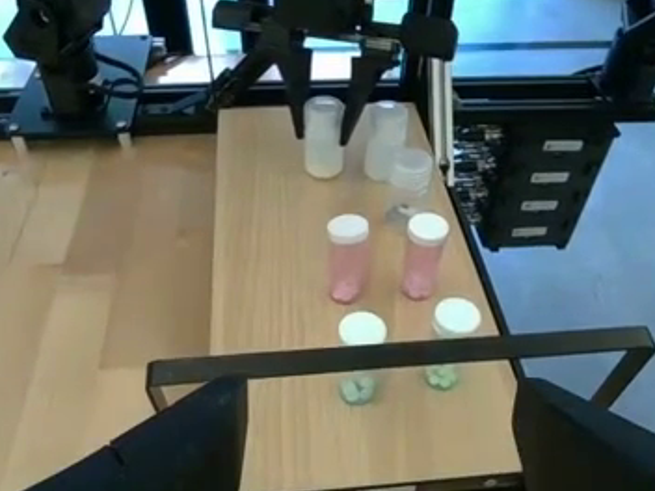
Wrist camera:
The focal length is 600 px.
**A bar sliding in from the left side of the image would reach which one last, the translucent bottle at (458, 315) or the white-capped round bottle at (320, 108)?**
the translucent bottle

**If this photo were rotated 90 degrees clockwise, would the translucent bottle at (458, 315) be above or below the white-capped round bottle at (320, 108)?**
below

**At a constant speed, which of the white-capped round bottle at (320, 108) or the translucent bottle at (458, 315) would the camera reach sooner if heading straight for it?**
the translucent bottle

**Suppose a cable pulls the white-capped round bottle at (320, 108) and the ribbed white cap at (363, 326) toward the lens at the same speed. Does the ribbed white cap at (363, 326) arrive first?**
yes

